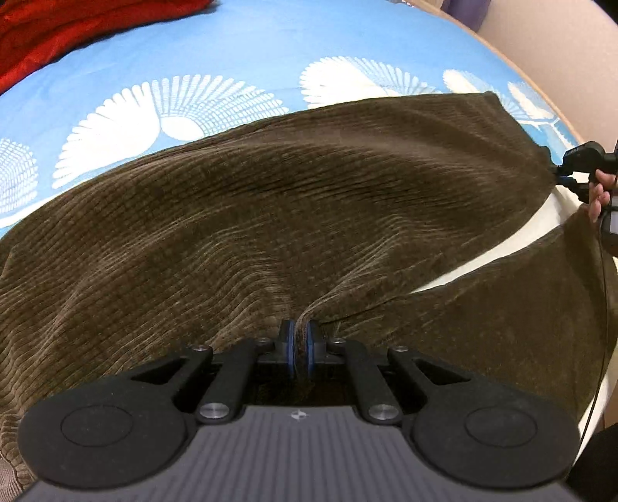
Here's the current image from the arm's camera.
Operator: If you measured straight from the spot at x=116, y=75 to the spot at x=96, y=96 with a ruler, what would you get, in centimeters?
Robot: ~5.5 centimeters
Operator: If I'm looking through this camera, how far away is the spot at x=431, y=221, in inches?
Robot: Somewhere near 9.3 inches.
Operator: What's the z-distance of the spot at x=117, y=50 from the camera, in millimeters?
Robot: That's 339 millimeters.
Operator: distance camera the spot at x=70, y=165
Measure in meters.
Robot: I'd say 0.226 meters.
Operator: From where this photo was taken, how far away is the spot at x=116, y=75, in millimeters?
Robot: Its depth is about 302 millimeters.
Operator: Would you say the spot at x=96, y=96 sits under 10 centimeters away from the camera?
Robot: No
